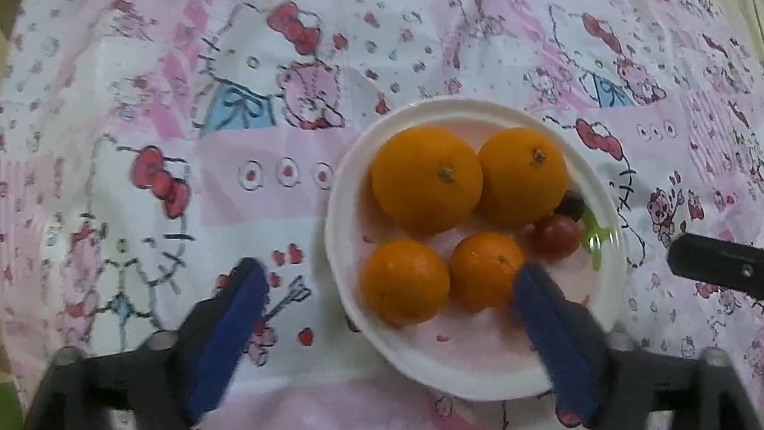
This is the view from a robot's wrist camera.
A speaker who always confuses left and right asks for 'the left one' of the small orange seen at (405, 284) and the cherry tomato seen at (557, 235) in this picture. Which do they actually want, the small orange seen at (405, 284) or the cherry tomato seen at (557, 235)?
the cherry tomato

Trading the positions of the small orange seen at (405, 284) and the cherry tomato seen at (557, 235), which of them, the small orange seen at (405, 284) or the cherry tomato seen at (557, 235), moves to the right?
the small orange

